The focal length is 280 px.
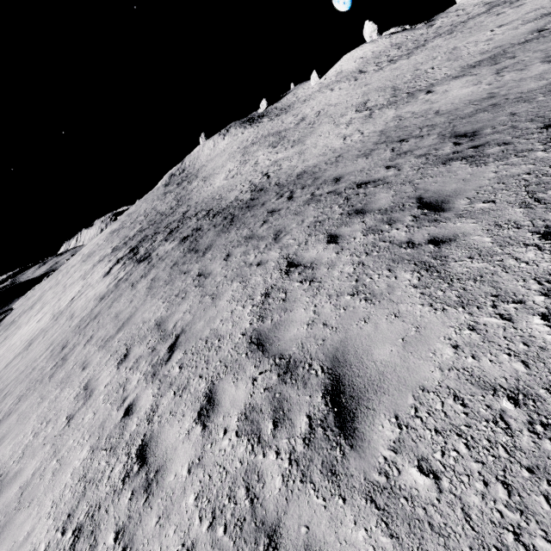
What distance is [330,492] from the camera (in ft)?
7.36

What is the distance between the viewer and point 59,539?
3.37 m

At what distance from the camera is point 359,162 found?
1105 cm

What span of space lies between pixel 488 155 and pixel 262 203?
375 inches

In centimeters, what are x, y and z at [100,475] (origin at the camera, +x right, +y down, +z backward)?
(-247, 282, -388)

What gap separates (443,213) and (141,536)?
234 inches

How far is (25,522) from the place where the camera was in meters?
4.00

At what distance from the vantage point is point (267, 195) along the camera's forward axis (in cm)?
1509

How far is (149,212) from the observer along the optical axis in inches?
1731

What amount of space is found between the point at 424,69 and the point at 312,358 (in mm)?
26647

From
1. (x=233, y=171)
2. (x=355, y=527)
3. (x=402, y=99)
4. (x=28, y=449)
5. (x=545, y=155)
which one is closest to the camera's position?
(x=355, y=527)

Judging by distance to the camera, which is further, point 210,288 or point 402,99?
point 402,99

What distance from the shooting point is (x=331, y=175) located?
11.6m

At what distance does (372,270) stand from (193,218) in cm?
1994

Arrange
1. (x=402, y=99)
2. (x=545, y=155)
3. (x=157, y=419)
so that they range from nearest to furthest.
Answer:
1. (x=157, y=419)
2. (x=545, y=155)
3. (x=402, y=99)

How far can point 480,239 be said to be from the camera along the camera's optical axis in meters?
3.71

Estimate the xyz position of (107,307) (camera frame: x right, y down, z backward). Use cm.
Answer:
(-737, 141, -1206)

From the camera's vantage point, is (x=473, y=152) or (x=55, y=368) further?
(x=55, y=368)

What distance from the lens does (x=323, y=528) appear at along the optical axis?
2.08 metres

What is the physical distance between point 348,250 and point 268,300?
1.80 m

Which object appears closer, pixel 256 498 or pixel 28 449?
pixel 256 498

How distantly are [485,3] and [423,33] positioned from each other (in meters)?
8.78

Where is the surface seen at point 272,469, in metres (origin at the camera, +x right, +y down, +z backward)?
(-0.03, 1.86, -2.64)
